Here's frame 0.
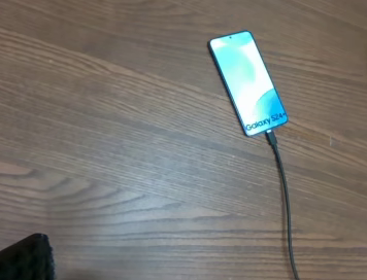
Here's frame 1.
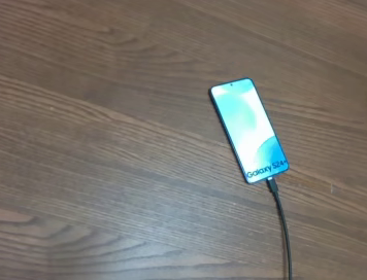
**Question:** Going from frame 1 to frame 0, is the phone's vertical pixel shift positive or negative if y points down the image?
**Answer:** negative

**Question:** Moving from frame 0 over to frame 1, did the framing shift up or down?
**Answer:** up

